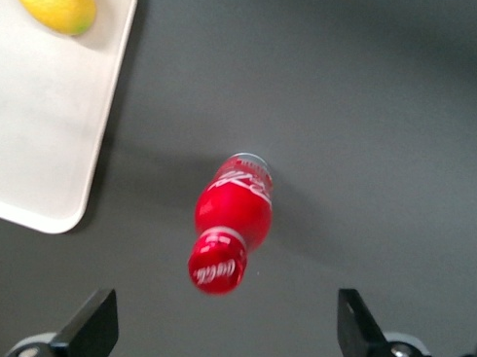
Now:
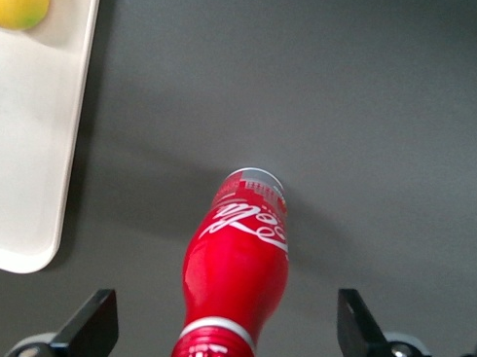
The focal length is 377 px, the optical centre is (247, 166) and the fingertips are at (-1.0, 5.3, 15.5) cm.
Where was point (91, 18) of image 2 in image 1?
[127, 30]
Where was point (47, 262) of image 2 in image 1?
[73, 225]
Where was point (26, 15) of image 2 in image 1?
[79, 24]
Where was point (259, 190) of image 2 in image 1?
[252, 166]
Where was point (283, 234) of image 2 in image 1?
[269, 195]
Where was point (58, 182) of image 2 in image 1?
[89, 157]
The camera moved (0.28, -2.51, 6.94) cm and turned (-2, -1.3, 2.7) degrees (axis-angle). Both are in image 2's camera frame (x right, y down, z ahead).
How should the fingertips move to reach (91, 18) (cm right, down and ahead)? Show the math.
In image 1: (127, 30)
Lens distortion: small
Without the rotation = (127, 30) rotated by (2, 1.3, -2.7) degrees = (128, 22)
Parallax in x = 128 - 91 = 37 px
Pixels from centre = 128 - 247 = -119 px
Depth = (focal length * move right - pixels from centre * move ahead) / parallax = (377 * 0.28 - (-119) * 6.94) / 37 = (105.56 - (-825.86)) / 37 = 931.42 / 37 = 25.2 cm
Right of the camera = (x - centre x) * depth / focal length = (91 - 247) * 25.2 / 377 = -10.4 cm
Down from the camera = (y - centre y) * depth / focal length = (18 - 166) * 25.2 / 377 = -9.9 cm
From the fingertips = (right, down, depth) - fingertips = (-10.4, -9.9, 25.2) - (-1.0, 5.3, 15.5) = (-9.4, -15.2, 9.7) cm
Between the fingers? no
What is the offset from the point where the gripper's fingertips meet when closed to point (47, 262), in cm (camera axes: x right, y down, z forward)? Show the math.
In image 1: (73, 225)
Lens distortion: small
Without the rotation = (73, 225) rotated by (2, 1.3, -2.7) degrees = (87, 219)
Parallax in y = 219 - 262 = -43 px
Pixels from centre = 219 - 166 = 53 px
Depth = (focal length * move down - pixels from centre * move ahead) / parallax = (377 * (-2.51) - 53 * 6.94) / (-43) = (-946.27 - 367.82) / (-43) = -1314.09 / (-43) = 30.6 cm
Right of the camera ~ -16.5 cm
Down from the camera ~ 7.8 cm
From the fingertips = (right, down, depth) - fingertips = (-16.5, 7.8, 30.6) - (-1.0, 5.3, 15.5) = (-15.5, 2.5, 15.1) cm
Between the fingers? no
